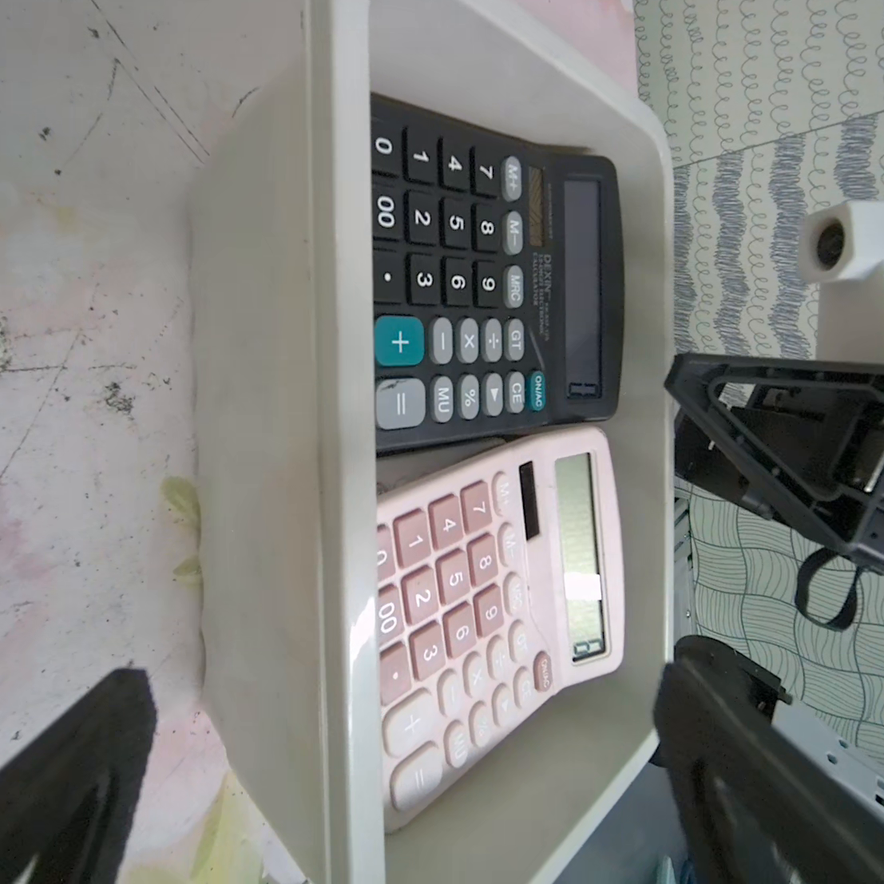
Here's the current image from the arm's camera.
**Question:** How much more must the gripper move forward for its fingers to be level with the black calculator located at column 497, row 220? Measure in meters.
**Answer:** around 0.172 meters

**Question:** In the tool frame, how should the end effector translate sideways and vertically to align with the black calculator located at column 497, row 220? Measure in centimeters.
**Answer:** right 3.9 centimeters and up 4.6 centimeters

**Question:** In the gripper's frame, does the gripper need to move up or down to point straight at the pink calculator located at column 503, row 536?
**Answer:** down

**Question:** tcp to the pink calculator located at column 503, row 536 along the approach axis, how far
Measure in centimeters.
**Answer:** around 13.7 centimeters

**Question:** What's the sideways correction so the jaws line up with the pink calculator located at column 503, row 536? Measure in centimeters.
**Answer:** right 4.7 centimeters

